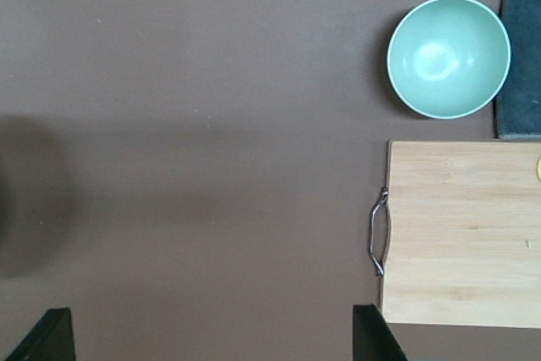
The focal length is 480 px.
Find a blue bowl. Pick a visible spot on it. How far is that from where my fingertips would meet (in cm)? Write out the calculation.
Where the fingertips would meet: at (214, 313), depth ≈ 16.4 cm
Blue bowl: at (448, 52), depth ≈ 55.9 cm
Ahead = object depth - fingertip depth = 55.9 - 16.4 = 39.5 cm
Right of the fingertips ≈ 25.0 cm
Down from the fingertips ≈ -16.4 cm
Total distance = √(ahead² + right² + down²) = √(39.5² + 25.0² + (-16.4)²) = 49.5 cm
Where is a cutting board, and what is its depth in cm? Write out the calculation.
Location: (486, 248)
Opposite edges: (507, 325), (514, 142)
Span in pixels = √((514 - 507)² + (325 - 142)²) = 183 px
True span ≈ 23.4 cm
Depth = focal length · true span / span in pixels = 480 · 23.4 / 183 = 61.4 cm
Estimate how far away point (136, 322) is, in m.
0.641
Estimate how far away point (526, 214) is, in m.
0.578
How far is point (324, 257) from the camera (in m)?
0.612
